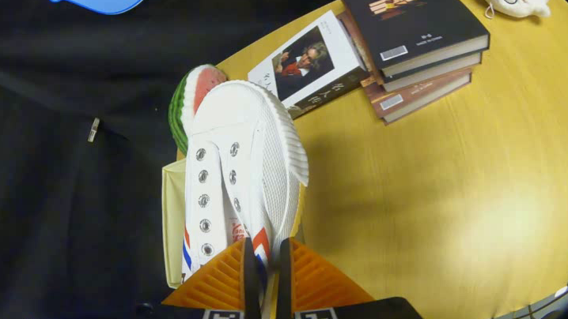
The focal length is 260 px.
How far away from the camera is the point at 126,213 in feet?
3.329

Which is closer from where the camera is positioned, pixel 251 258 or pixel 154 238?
pixel 251 258

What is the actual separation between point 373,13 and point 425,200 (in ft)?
1.117

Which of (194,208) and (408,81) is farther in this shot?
(408,81)

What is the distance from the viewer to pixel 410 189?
371 mm

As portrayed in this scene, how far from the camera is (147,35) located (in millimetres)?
676

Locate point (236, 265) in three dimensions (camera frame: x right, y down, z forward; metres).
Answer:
(-0.022, 0.059, 0.114)

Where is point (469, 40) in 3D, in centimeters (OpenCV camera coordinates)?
(24.1, -16.5, 23.3)

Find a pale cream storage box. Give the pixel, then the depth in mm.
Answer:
(172, 224), 466 mm

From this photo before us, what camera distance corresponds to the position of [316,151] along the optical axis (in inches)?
19.46

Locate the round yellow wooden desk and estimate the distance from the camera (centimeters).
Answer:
[468,176], 31.5 centimeters

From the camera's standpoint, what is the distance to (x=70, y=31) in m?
0.544

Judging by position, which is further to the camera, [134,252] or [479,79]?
[134,252]

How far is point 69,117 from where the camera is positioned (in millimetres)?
869

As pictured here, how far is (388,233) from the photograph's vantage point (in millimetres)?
378

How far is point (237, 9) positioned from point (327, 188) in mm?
646

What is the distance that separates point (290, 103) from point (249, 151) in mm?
350

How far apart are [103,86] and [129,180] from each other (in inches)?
20.37

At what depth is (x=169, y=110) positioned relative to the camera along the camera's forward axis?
24.88 inches
